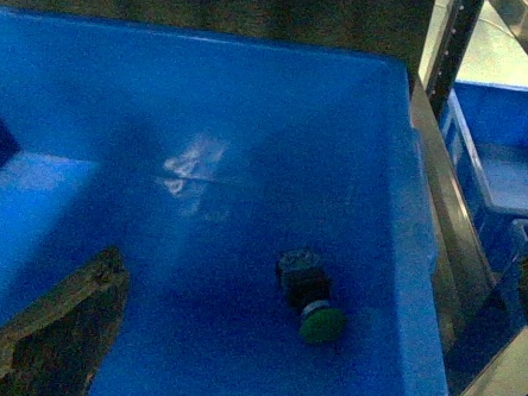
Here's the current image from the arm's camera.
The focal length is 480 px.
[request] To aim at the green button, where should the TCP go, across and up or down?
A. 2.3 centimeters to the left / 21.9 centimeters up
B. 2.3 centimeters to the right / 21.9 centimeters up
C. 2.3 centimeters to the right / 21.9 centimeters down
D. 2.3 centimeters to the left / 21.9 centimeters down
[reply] C. 2.3 centimeters to the right / 21.9 centimeters down
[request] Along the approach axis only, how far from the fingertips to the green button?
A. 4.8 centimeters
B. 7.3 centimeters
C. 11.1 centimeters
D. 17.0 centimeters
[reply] D. 17.0 centimeters
